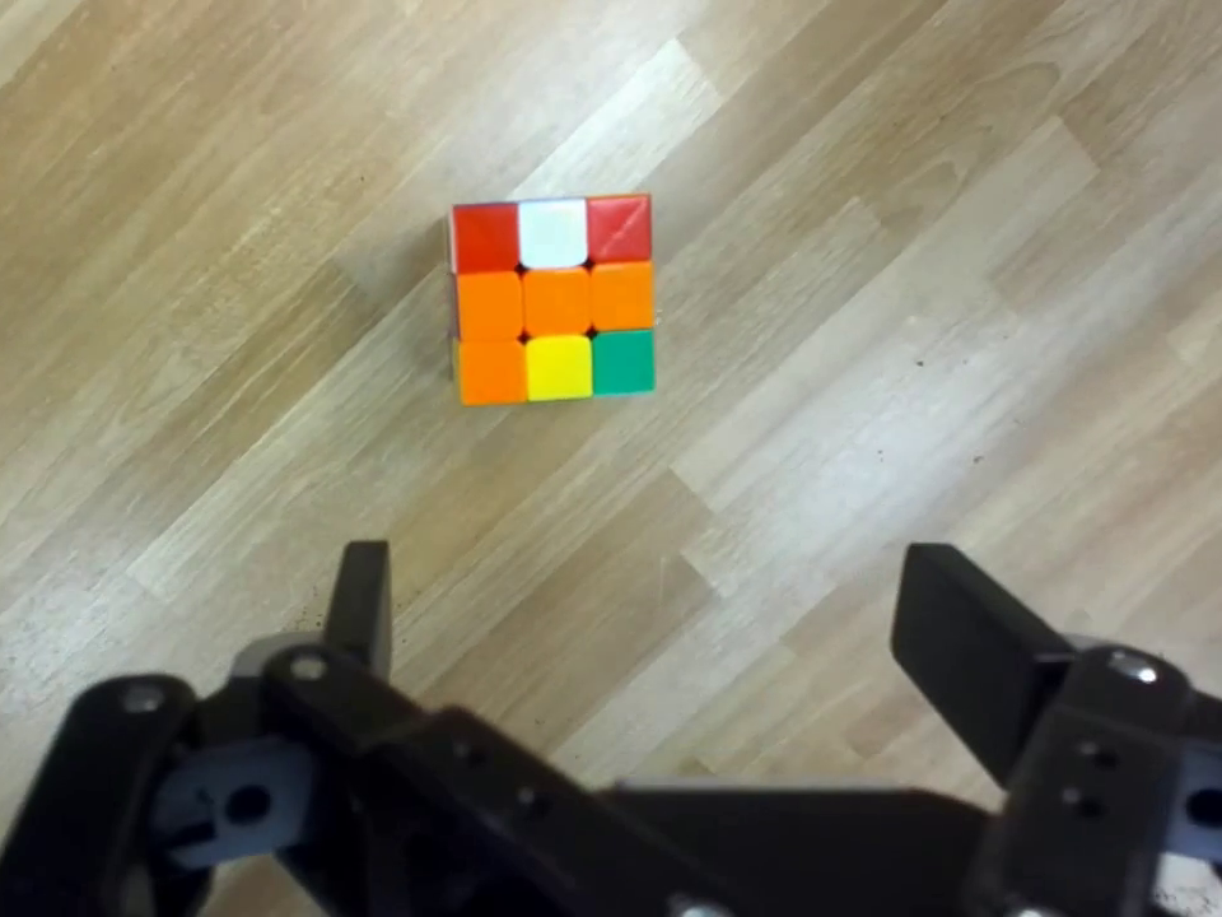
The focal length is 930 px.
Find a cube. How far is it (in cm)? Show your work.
Pixel: (550, 256)
Endpoints: (548, 199), (556, 400)
Apparent size = sqrt((556 - 548)**2 + (400 - 199)**2) = 201 px
True size ~ 5.6 cm
Depth = focal length * true size / apparent size = 930 * 5.6 / 201 = 25.9 cm
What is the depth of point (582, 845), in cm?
7.9
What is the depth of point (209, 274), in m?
0.31
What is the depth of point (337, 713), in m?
0.11
